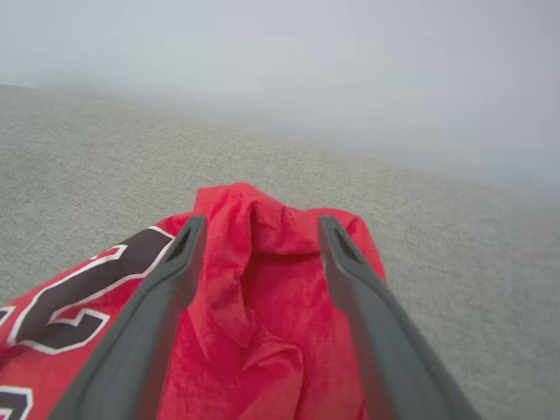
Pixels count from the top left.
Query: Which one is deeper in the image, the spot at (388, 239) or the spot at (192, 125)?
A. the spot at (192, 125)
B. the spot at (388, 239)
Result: A
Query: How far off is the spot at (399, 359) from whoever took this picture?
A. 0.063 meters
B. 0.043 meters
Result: A
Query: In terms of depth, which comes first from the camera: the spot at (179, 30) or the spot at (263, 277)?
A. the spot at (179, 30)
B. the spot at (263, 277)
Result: B
